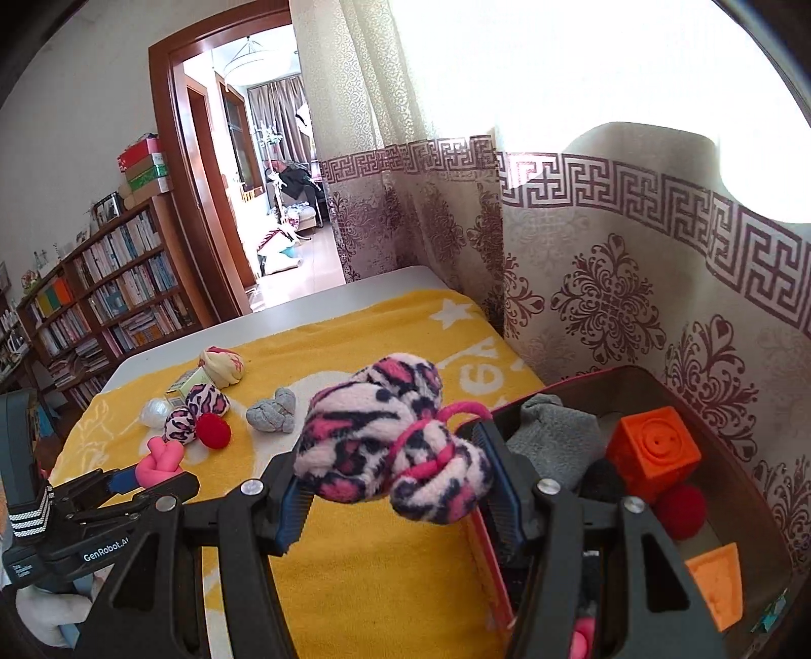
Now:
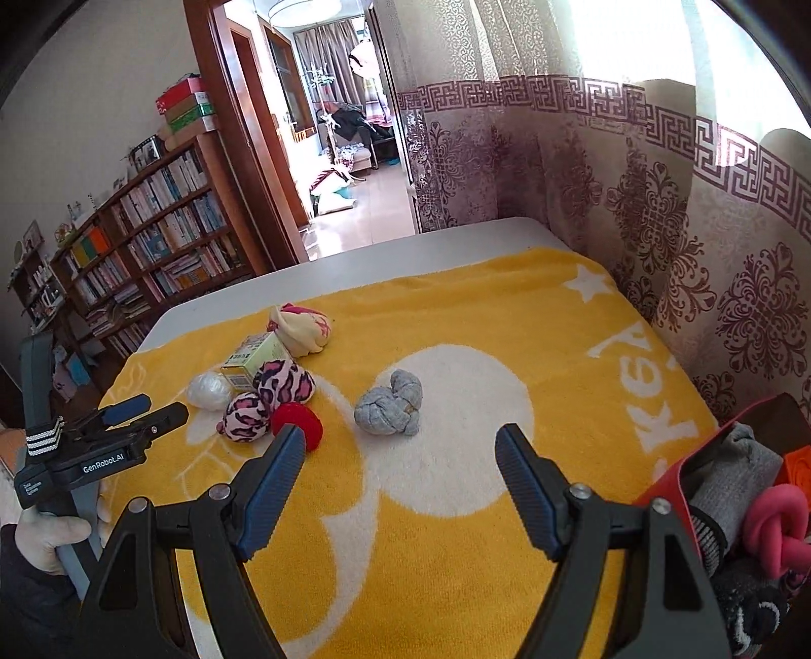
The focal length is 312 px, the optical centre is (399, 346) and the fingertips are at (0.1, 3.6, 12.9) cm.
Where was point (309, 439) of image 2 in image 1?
[220, 437]
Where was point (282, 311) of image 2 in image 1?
[207, 351]
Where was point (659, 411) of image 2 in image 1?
[494, 404]
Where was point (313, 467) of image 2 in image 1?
[224, 459]
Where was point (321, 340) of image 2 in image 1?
[237, 374]
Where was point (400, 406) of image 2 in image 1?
[275, 409]
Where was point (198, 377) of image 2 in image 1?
[148, 403]
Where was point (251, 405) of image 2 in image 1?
[182, 414]
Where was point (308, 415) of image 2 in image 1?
[222, 423]
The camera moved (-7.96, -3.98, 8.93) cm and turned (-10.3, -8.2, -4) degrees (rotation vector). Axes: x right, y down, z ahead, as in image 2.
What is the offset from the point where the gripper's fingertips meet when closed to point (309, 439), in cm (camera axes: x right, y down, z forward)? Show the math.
Match in image 1: (220, 437)
Lens distortion: too large to triangulate
Estimated depth ~ 21.8 cm
Right of the camera ~ -6.7 cm
Down from the camera ~ 7.0 cm
From the fingertips = (right, down, depth) - fingertips = (-6.7, 7.0, 21.8) - (0.1, 3.6, 12.9) = (-6.8, 3.4, 8.9) cm
Between the fingers? no
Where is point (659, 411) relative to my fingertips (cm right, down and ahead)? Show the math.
Match in image 1: (494, 404)
Lens distortion: too large to triangulate
Estimated depth ~ 17.7 cm
Right of the camera ~ 20.5 cm
Down from the camera ~ 5.2 cm
From the fingertips = (right, down, depth) - fingertips = (20.5, 5.2, 17.7) - (0.1, 3.6, 12.9) = (20.4, 1.6, 4.8) cm
Between the fingers? no
